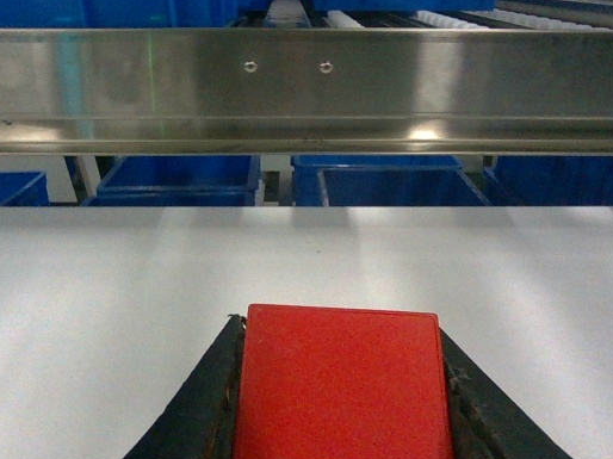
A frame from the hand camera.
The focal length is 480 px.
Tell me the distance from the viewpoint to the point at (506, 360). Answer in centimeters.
34.8
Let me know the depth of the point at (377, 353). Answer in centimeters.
8.2
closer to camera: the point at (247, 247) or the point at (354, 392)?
point at (354, 392)
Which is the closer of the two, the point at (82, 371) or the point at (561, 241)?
point at (82, 371)
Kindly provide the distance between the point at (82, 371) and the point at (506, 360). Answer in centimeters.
29.9
